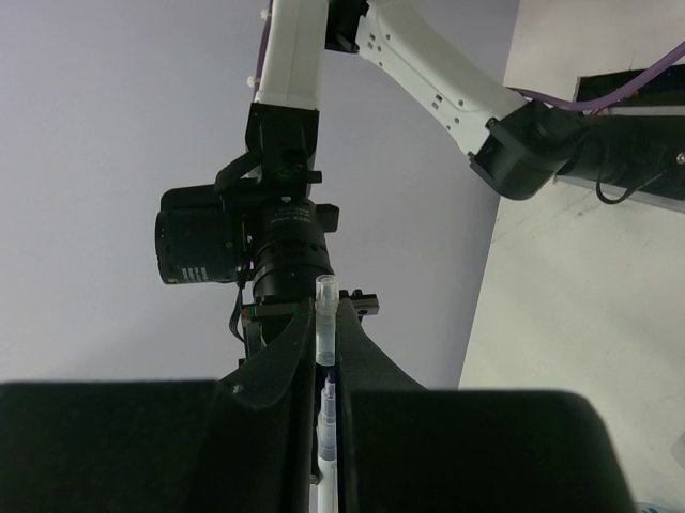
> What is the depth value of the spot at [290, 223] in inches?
about 11.7 inches
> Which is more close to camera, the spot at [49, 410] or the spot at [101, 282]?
the spot at [49, 410]
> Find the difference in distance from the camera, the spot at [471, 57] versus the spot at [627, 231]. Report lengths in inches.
about 9.4 inches
